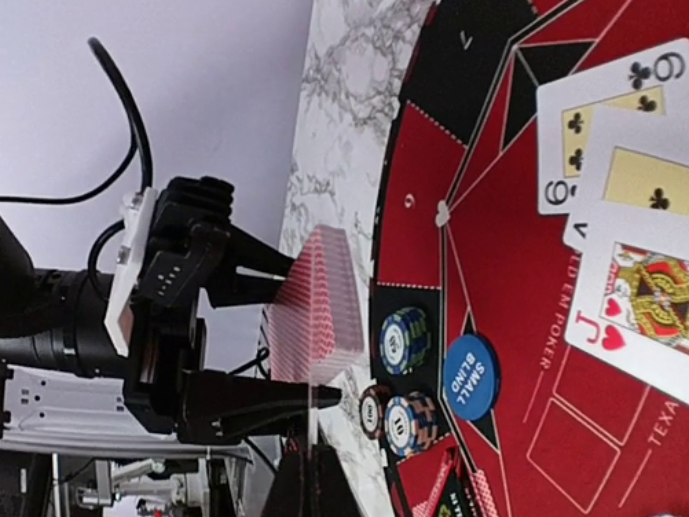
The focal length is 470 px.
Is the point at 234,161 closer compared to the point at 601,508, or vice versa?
the point at 601,508

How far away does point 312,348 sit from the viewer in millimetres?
207

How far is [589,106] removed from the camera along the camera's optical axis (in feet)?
0.599

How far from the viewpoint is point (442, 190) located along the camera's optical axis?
29.5 centimetres

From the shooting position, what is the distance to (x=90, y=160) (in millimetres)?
579

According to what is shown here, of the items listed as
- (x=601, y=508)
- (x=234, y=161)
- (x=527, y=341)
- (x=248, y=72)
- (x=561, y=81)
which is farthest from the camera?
(x=234, y=161)

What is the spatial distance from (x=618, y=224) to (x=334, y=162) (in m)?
0.344

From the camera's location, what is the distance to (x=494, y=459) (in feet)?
0.755

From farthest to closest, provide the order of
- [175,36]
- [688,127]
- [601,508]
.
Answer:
[175,36]
[601,508]
[688,127]

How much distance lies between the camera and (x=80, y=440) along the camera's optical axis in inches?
29.00

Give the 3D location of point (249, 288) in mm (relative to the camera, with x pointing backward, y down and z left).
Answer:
(-269, 17, 54)

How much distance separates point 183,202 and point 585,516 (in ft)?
0.681

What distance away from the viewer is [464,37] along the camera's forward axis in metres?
0.269

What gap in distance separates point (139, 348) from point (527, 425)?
18.6 cm

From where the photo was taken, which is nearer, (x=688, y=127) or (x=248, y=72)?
(x=688, y=127)

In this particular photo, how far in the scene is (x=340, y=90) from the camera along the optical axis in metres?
0.474

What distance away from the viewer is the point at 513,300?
229 millimetres

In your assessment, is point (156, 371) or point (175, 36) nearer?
point (156, 371)

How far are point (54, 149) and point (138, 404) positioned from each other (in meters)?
0.522

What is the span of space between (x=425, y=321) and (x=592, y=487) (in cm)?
15.7

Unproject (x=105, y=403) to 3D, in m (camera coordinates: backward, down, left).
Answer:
(-0.442, 0.157, 0.249)

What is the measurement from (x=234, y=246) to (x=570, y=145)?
172 mm

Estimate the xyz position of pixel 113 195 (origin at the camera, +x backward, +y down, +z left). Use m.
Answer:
(-0.603, -0.085, 0.321)
